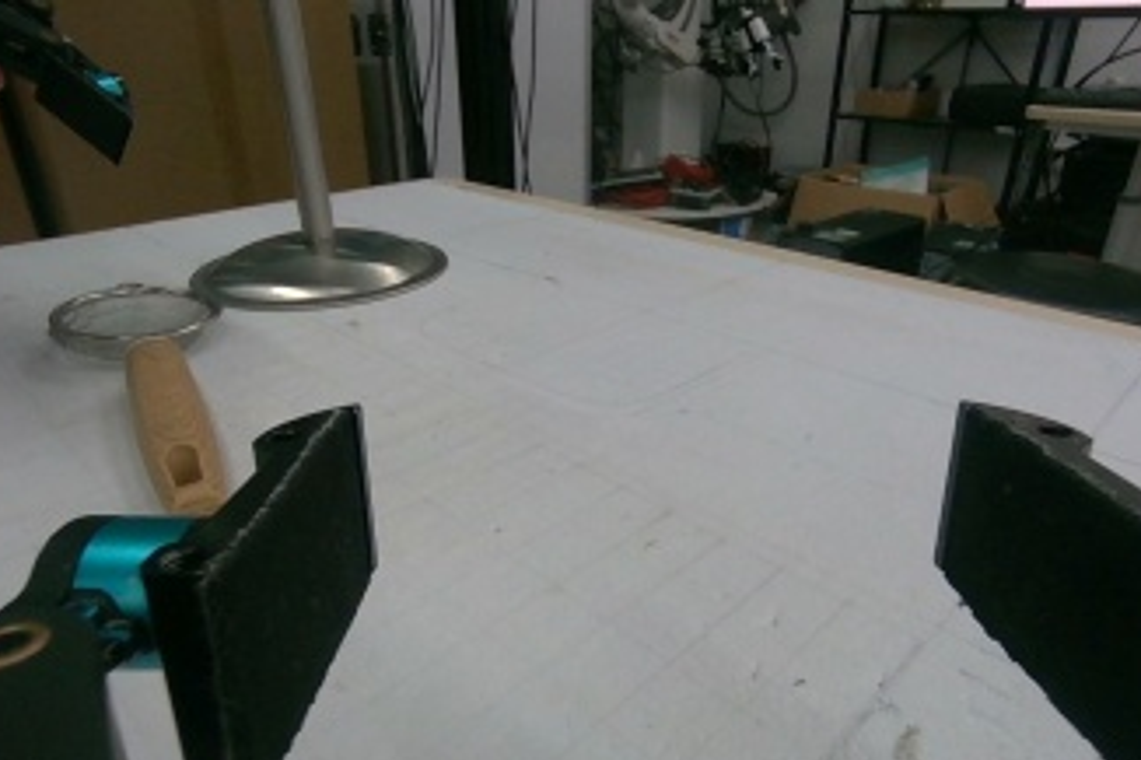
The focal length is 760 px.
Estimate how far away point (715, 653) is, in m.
0.178
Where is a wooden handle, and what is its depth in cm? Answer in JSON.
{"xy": [173, 418], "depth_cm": 25.1}
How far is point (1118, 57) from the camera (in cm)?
218.8
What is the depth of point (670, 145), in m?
2.894
